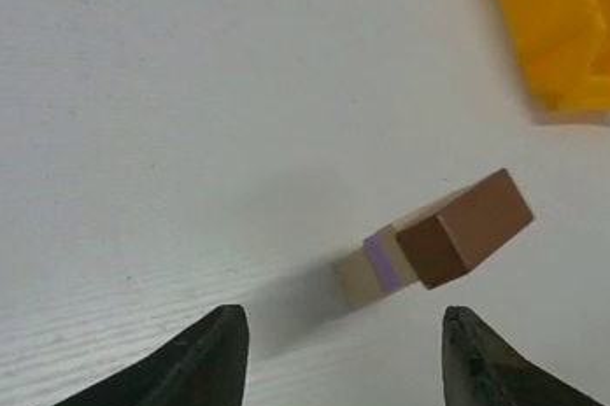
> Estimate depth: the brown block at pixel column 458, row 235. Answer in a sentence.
The brown block at pixel column 458, row 235 sits about 28.4 cm away.
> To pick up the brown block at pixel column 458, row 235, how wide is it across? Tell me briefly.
2.9 cm
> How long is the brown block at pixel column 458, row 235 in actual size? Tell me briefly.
around 6.0 cm
